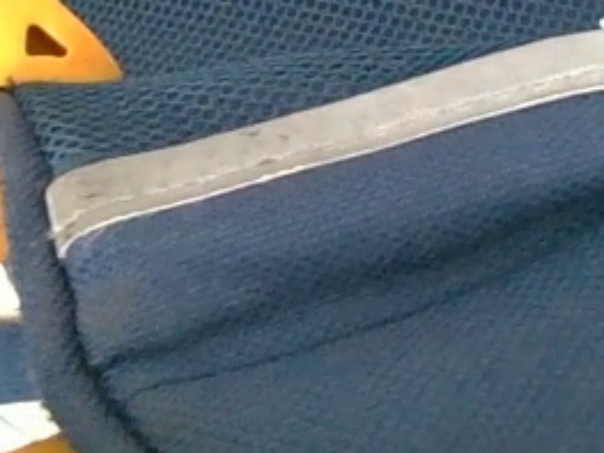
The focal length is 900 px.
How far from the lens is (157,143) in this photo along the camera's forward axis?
0.322 feet

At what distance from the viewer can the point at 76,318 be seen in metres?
0.081

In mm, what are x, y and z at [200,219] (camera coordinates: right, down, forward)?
(-10, -1, 89)

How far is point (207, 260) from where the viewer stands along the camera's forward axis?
8.4 cm

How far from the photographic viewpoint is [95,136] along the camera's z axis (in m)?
0.101

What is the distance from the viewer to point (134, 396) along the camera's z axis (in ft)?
0.247

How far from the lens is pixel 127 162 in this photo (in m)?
0.097

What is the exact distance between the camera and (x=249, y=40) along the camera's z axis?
14.3cm

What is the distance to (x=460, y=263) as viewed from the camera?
8.5cm

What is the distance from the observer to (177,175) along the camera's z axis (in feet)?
0.310
